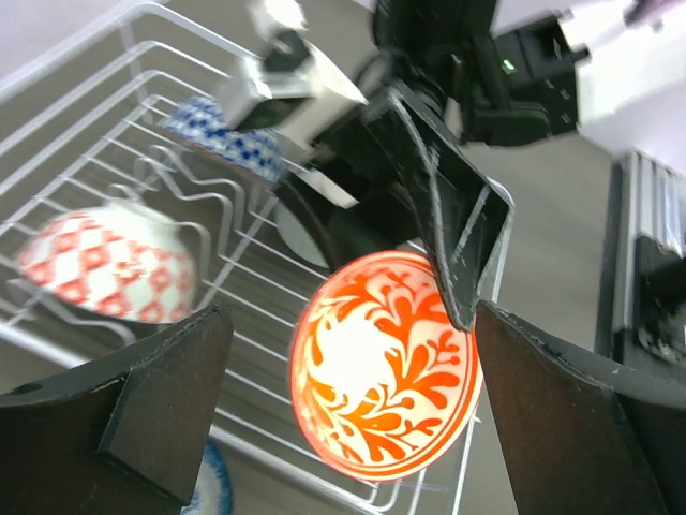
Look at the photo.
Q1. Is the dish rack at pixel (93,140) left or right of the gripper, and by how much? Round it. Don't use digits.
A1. Left by twenty-six centimetres

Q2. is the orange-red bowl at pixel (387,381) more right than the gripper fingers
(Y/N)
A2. Y

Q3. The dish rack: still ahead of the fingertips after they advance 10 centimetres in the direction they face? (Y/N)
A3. Y

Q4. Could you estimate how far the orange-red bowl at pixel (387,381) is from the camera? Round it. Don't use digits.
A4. Twenty-four centimetres

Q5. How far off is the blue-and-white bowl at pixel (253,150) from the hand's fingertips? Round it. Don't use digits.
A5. Twenty-five centimetres

